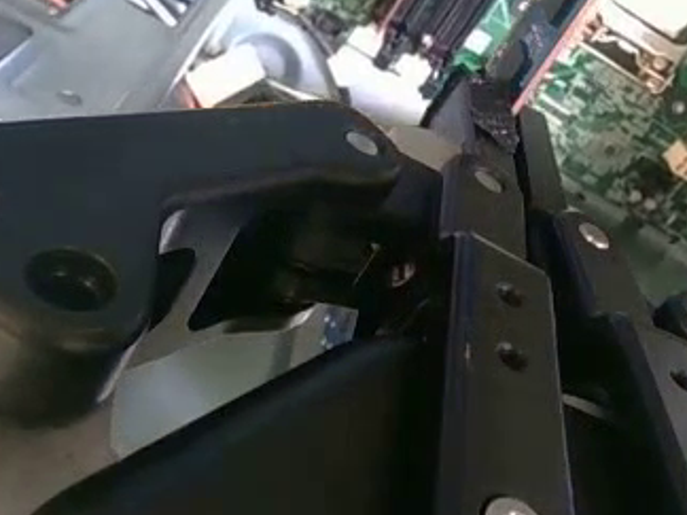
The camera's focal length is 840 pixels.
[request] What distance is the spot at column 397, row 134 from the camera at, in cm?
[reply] Roughly 12.8 centimetres.
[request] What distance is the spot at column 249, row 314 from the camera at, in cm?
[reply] Roughly 10.8 centimetres.
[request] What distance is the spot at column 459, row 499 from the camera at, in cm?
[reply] Roughly 6.5 centimetres.
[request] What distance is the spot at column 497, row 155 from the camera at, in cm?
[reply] Roughly 13.3 centimetres.
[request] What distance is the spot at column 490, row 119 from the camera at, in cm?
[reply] Roughly 14.3 centimetres.
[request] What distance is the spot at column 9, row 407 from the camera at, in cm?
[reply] Roughly 7.2 centimetres.
